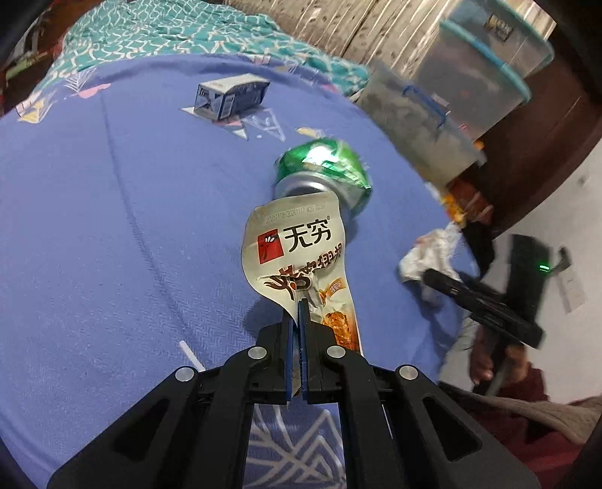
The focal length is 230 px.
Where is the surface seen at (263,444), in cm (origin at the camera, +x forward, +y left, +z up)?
(10.8, 2.0, -12.1)

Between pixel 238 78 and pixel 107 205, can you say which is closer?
pixel 107 205

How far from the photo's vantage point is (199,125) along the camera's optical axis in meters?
0.241

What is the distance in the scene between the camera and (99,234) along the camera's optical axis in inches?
5.02

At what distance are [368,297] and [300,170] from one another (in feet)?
0.433

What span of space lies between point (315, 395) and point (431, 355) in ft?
0.711

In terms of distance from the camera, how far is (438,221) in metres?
0.389

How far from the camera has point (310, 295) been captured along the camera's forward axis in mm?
114

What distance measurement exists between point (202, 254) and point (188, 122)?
193mm

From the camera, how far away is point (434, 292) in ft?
0.763

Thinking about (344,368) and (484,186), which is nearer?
(344,368)

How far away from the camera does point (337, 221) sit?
12.2 centimetres

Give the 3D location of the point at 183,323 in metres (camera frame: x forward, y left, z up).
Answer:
(0.131, 0.071, -0.045)

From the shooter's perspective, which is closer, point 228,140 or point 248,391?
point 248,391

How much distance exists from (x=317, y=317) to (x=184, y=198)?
14.8 centimetres

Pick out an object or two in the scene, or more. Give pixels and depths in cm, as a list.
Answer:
- snack wrapper [301,255]: 11.3 cm
- bins [421,124]: 53.7 cm

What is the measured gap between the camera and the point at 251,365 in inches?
2.71

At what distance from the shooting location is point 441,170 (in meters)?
0.577
